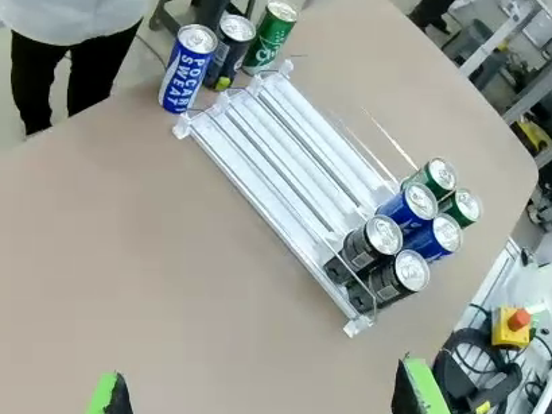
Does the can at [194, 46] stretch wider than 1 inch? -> yes
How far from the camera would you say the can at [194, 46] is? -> around 22.8 inches
